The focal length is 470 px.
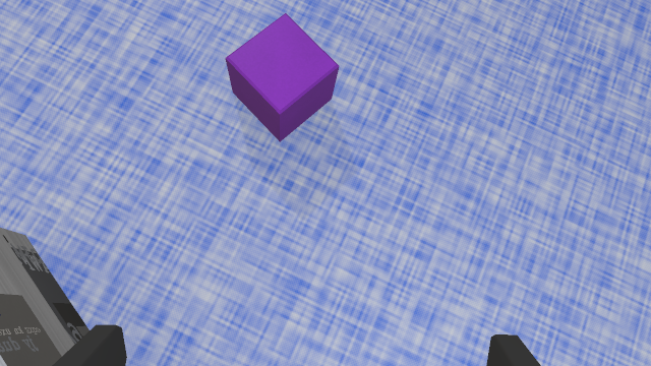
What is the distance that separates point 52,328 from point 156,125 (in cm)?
8.6

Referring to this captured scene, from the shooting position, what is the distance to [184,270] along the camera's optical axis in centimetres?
17.8

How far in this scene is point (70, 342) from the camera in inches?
5.87

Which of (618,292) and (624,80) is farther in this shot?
(624,80)

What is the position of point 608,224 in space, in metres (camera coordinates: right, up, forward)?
(0.121, -0.018, 0.200)

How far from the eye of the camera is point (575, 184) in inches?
8.00

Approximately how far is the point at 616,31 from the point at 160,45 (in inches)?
8.48

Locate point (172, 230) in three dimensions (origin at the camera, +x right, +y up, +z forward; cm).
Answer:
(-6.0, -1.8, 18.2)

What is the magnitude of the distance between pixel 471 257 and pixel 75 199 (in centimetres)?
15.9

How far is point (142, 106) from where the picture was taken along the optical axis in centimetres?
19.5

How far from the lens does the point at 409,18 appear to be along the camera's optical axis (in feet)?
0.716

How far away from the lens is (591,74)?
0.219 meters

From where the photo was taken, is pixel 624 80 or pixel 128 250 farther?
pixel 624 80

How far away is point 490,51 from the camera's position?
0.217 meters

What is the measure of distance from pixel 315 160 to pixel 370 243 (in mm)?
41

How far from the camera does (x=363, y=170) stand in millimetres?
196
